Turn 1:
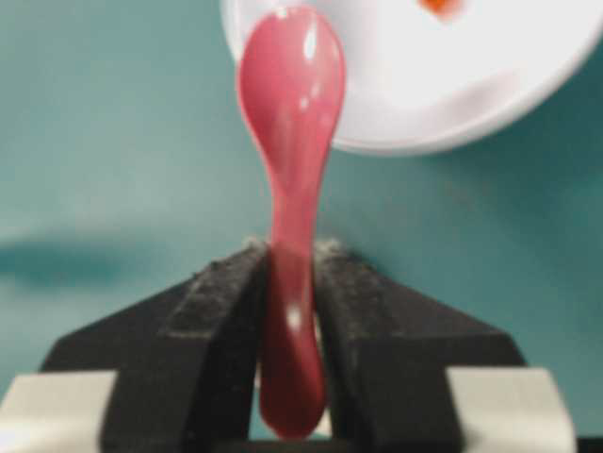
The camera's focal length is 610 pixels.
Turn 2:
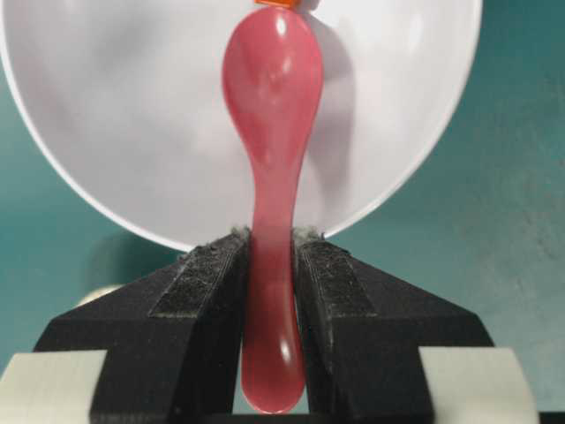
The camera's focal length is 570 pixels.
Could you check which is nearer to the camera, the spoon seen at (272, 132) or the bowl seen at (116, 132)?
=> The spoon.
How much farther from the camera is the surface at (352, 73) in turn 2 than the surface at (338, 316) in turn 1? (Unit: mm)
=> 116 millimeters.
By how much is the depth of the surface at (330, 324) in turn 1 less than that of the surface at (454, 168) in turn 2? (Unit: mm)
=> 127 millimeters.
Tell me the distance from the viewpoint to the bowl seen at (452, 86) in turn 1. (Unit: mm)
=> 280 millimeters.
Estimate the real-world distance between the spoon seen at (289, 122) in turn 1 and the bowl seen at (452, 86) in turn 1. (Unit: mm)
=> 152 millimeters.
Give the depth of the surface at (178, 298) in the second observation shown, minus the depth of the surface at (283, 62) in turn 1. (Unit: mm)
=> -59 millimeters.
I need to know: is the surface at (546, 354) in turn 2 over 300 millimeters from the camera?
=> No.
